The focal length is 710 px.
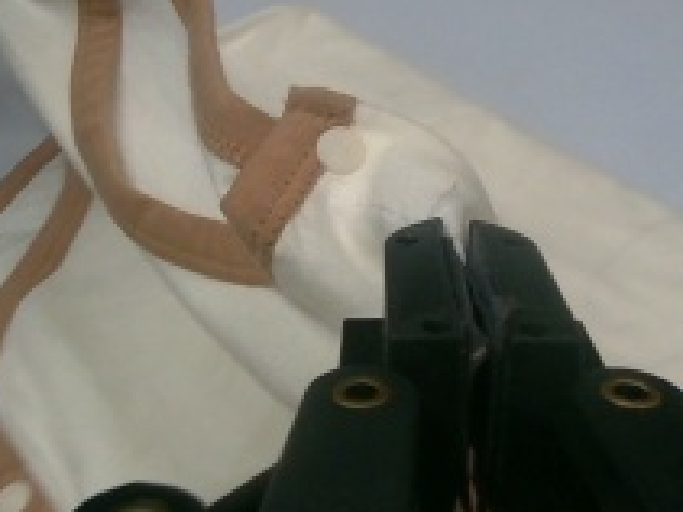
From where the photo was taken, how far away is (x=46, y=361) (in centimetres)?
20.8

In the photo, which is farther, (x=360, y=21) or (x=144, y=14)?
(x=360, y=21)

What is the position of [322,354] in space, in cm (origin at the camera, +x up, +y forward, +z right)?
(-2.1, 14.9, -0.4)

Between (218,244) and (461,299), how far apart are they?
0.252ft

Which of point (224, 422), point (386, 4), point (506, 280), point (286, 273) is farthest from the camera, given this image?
point (386, 4)

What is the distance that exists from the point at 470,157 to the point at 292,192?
0.447 ft

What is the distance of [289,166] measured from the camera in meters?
0.128

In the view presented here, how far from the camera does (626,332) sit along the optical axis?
19.2 cm

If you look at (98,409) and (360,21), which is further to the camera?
(360,21)

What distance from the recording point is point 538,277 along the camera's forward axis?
0.293 feet

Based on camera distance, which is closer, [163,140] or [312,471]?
[312,471]

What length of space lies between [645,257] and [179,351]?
141mm

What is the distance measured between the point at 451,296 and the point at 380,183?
0.038 meters

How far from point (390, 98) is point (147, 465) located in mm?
166

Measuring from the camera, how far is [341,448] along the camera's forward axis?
64 mm

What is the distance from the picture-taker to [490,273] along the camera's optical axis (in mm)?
90

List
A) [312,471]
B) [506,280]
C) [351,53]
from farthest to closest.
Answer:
[351,53]
[506,280]
[312,471]

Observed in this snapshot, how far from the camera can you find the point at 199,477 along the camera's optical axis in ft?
0.584

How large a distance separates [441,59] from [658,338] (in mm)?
158

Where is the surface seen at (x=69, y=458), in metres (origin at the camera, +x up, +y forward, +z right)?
(-0.052, 0.186, -0.070)

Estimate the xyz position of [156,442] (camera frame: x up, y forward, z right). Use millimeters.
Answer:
(-48, 186, -47)

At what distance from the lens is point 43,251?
0.783 feet

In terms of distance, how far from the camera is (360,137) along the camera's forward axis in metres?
0.123
